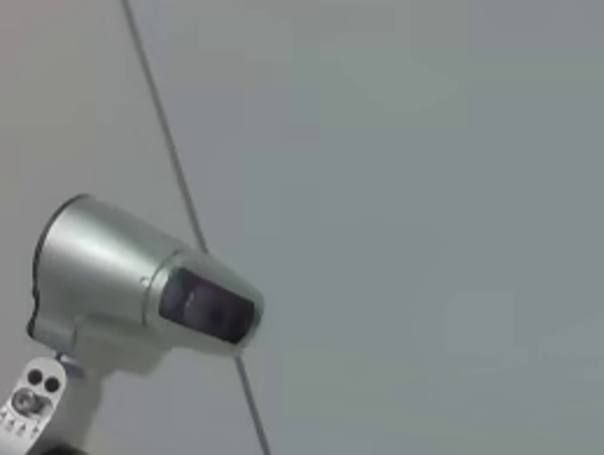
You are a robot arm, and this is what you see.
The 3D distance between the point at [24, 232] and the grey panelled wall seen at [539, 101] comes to 29 cm.
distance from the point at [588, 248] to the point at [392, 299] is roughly 12 cm
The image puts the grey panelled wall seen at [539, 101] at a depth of 81 cm.
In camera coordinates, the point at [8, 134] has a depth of 74 cm.
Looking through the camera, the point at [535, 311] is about 82 cm away.
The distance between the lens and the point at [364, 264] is 80 cm.
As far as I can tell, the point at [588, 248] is 83 cm from the camera.
